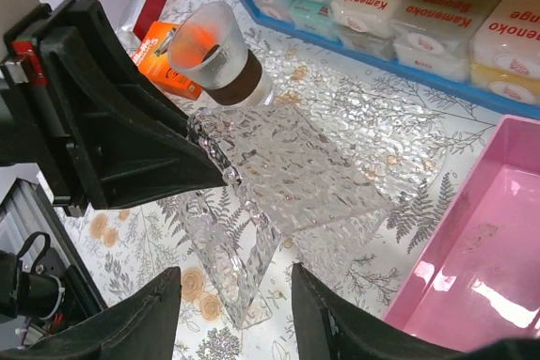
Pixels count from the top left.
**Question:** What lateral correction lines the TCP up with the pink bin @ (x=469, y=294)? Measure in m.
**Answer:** right: 0.176

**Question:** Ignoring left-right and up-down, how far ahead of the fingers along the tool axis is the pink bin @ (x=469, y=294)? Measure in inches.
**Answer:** 2.3

